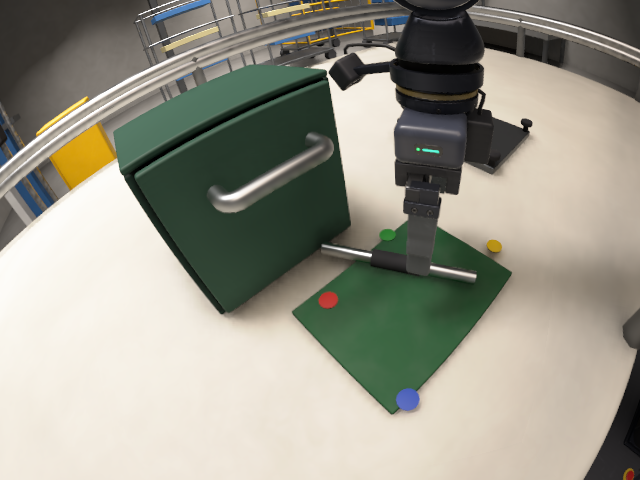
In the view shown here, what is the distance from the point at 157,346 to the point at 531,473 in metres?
0.443

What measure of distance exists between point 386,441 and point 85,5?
321.49 inches

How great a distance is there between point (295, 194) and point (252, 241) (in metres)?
0.068

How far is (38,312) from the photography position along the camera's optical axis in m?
0.410

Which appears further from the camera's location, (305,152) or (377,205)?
(377,205)

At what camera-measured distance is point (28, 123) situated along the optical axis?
4.069 metres

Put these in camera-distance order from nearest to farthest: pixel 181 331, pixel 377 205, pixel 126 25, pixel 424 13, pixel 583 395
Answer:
pixel 424 13, pixel 583 395, pixel 181 331, pixel 377 205, pixel 126 25

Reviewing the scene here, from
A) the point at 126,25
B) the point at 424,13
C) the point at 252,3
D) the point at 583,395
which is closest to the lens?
the point at 424,13

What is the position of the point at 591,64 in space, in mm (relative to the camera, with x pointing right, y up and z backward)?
(4988, 3224, -3152)

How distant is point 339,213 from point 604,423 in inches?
16.09

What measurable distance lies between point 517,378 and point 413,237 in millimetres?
191

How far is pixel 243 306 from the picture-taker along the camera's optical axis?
1.172 feet

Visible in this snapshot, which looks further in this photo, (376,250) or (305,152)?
(376,250)

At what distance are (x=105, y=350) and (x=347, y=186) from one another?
462 mm

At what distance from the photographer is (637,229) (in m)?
0.301

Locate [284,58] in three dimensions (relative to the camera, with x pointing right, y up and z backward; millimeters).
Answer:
(-557, 2848, -4070)

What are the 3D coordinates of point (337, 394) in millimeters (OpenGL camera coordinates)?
(17, -151, -264)

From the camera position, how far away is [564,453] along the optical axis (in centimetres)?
16.2

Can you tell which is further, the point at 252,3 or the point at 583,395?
the point at 252,3

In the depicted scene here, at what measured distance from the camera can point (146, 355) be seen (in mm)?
323

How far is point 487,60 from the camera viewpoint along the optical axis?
100.4 cm

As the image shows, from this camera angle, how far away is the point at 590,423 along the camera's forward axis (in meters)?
0.169

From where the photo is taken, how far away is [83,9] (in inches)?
142.71
